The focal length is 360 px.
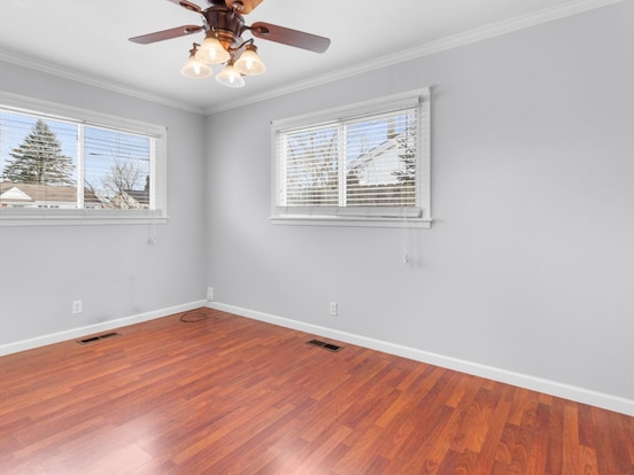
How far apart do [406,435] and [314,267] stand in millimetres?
1947

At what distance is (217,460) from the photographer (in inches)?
70.9

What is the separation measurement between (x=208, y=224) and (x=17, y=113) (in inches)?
86.9

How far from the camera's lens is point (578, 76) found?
239 centimetres

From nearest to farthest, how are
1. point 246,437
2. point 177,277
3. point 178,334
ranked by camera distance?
point 246,437
point 178,334
point 177,277

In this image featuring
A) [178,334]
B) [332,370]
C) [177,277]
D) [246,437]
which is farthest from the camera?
[177,277]

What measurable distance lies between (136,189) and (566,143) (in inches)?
162

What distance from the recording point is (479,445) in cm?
195

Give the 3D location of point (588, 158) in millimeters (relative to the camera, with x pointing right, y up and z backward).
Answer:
(1787, 519, -2371)

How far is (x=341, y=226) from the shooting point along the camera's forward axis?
3.52 m

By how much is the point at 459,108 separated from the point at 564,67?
0.69 meters

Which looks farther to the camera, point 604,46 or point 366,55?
point 366,55

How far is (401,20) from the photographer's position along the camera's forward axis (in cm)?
257

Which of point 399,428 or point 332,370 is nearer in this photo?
point 399,428

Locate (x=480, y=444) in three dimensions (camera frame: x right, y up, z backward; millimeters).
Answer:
(888, -1125, -1961)

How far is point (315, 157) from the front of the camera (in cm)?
372

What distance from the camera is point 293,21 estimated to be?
2.57 metres

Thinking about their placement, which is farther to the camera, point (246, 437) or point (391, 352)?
point (391, 352)

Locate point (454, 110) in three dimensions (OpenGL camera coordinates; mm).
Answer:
(1096, 1015, -2862)

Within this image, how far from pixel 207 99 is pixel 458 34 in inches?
113

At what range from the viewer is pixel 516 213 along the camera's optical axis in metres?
2.63

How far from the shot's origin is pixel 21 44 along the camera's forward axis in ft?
9.39

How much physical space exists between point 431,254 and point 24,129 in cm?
379
